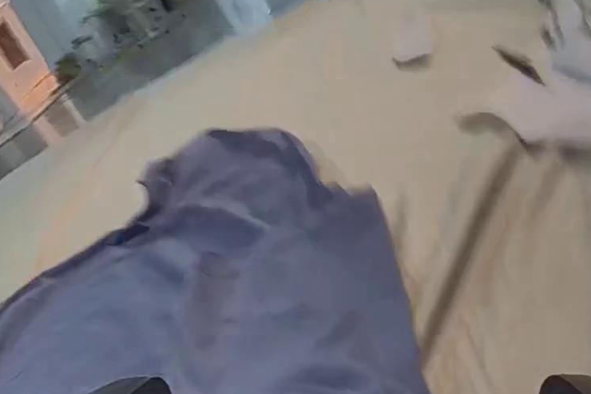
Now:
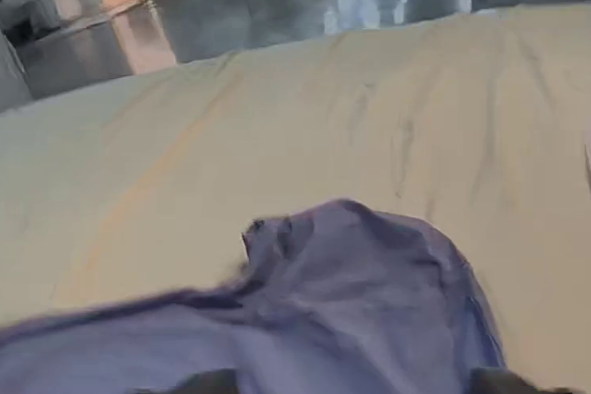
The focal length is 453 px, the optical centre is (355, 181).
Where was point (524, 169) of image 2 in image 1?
[343, 71]
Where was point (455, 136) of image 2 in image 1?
[294, 73]
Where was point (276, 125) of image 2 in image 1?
[167, 120]
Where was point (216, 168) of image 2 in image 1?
[127, 164]
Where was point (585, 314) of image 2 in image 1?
[387, 134]
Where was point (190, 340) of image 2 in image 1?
[117, 265]
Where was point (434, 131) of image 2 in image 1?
[279, 76]
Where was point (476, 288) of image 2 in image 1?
[304, 148]
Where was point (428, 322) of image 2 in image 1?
[273, 181]
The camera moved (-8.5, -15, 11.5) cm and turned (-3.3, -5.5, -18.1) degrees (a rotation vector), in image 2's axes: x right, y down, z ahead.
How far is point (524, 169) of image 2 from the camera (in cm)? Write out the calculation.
In image 1: (343, 71)
Lens distortion: too large to triangulate
Depth by eye ≈ 44.4 cm
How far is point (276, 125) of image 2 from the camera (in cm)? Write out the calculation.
In image 1: (167, 120)
Lens distortion: too large to triangulate
Depth by eye ≈ 63.0 cm
